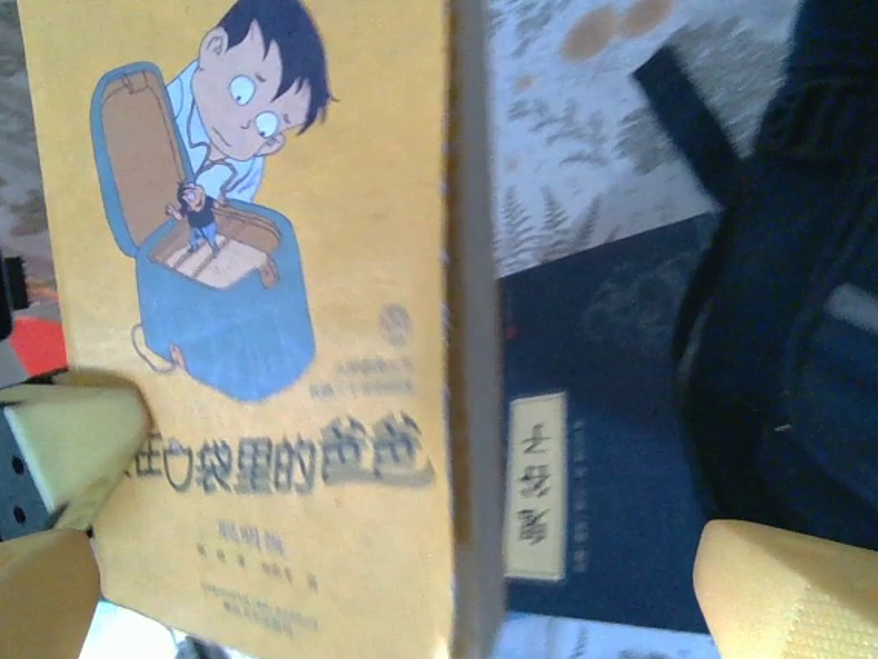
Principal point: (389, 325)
(1) If the gripper's fingertips are the origin and the axes are the camera's (x right, y down, z forward), what are the book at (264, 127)'s coordinates in centimetres?
Solution: -3.3, -8.6, 5.8
